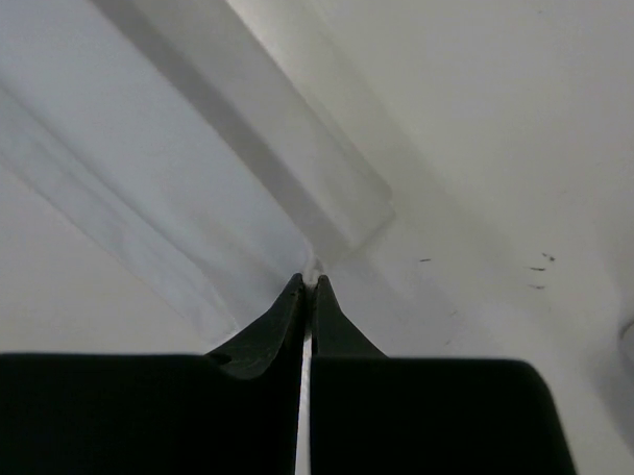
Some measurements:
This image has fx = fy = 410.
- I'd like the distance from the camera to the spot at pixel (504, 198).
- 27 centimeters
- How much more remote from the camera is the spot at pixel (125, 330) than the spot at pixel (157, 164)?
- 5 centimeters
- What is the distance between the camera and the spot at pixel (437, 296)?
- 29 centimeters
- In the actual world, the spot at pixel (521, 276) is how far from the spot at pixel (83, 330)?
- 31 centimeters
